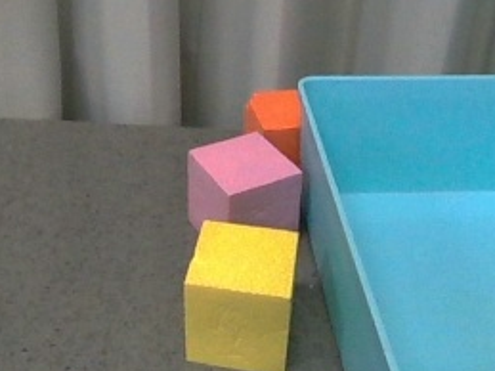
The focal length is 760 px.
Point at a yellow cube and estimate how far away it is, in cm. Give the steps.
Pixel: (241, 268)
Opposite edges: (230, 367), (245, 227)
Apparent size = sqrt((245 - 230)^2 + (367 - 227)^2) = 141 px
Actual size: about 8.2 cm
Distance from the camera = focal length * actual size / apparent size = 760 * 8.2 / 141 = 44.2 cm
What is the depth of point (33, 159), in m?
0.646
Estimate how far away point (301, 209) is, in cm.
57.5
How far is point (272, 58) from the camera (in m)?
0.674
